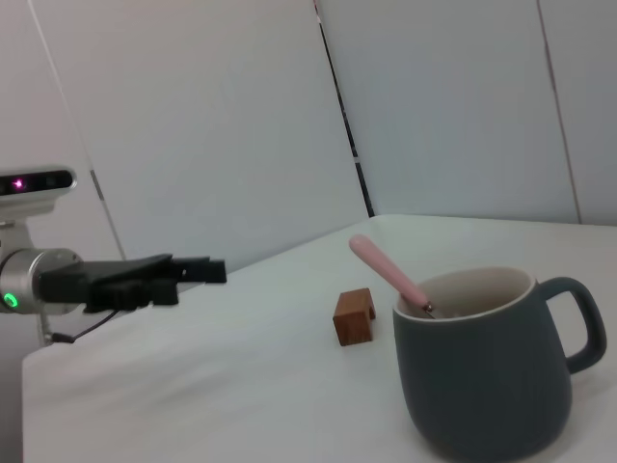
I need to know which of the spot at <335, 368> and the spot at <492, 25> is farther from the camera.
That's the spot at <492, 25>.
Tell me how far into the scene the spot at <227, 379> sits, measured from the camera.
That's 51.7 centimeters.
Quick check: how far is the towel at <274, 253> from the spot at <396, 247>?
I don't see any towel in this image.
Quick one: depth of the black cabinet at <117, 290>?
I'd need a view that shows the black cabinet, and this one doesn't.
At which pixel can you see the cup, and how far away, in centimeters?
<481, 377>, 30.6 centimeters
